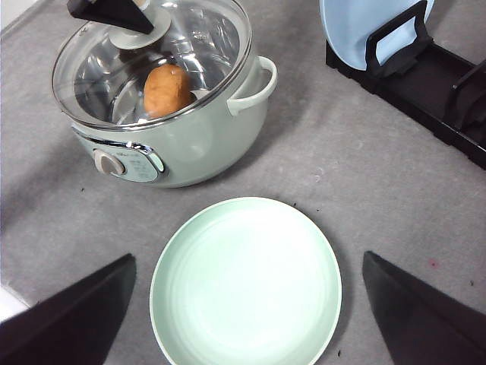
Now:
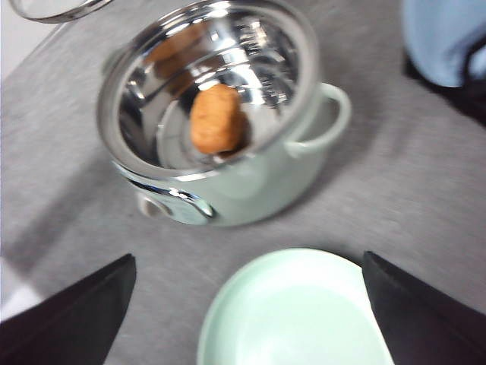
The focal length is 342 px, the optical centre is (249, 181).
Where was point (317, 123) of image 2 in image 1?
[253, 88]
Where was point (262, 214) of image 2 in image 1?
[208, 171]
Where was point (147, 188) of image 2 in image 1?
[103, 143]
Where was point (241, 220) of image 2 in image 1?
[189, 176]
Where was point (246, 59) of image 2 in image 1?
[194, 48]
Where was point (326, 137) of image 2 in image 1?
[258, 94]
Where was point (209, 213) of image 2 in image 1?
[161, 168]
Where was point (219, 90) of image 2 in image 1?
[170, 68]
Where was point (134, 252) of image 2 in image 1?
[88, 219]
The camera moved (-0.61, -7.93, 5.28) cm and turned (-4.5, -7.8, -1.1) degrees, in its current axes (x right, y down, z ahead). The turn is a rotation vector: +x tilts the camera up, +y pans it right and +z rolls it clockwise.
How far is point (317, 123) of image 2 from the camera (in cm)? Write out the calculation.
In image 1: (253, 88)
Lens distortion: small
Without the rotation = (253, 88) rotated by (4.5, 7.8, 1.1) degrees = (303, 58)
Disparity in y = 58 - 123 = -65 px
Pixels from centre = 58 - 181 = -123 px
Depth = (focal length * move down - pixels from centre * move ahead) / disparity = (342 * (-7.93) - (-123) * 5.28) / (-65) = (-2712.06 - (-649.44)) / (-65) = -2062.62 / (-65) = 31.7 cm
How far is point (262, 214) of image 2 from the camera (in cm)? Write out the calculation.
In image 1: (208, 171)
Lens distortion: small
Without the rotation = (208, 171) rotated by (4.5, 7.8, 1.1) degrees = (255, 144)
Disparity in y = 144 - 214 = -70 px
Pixels from centre = 144 - 181 = -37 px
Depth = (focal length * move down - pixels from centre * move ahead) / disparity = (342 * (-7.93) - (-37) * 5.28) / (-70) = (-2712.06 - (-195.36)) / (-70) = -2516.7 / (-70) = 36.0 cm
